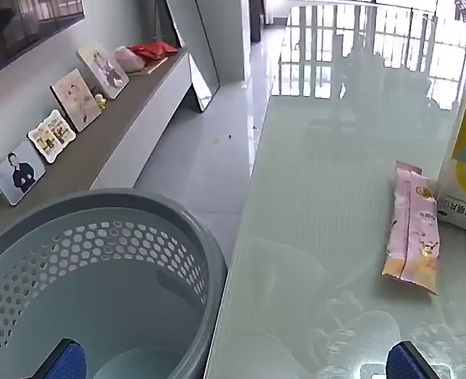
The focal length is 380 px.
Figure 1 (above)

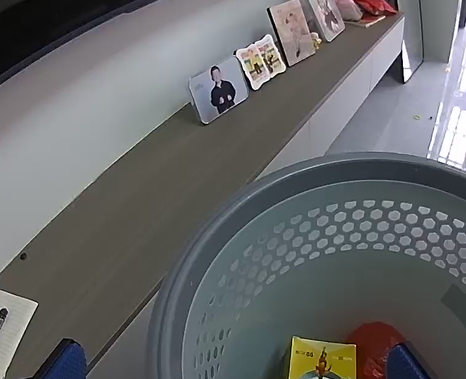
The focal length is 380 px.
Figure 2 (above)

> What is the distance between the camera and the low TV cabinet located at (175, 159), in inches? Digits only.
31.4
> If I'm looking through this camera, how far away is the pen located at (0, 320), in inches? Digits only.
21.5
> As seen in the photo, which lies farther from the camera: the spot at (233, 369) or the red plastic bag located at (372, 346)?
red plastic bag located at (372, 346)
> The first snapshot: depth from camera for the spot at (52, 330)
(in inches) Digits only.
14.9
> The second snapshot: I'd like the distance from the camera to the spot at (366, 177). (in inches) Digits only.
9.9
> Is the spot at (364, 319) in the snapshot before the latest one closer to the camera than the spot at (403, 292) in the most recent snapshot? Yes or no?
Yes
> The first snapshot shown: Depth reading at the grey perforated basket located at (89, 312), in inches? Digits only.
16.4
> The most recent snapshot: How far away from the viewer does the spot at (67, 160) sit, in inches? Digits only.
28.0
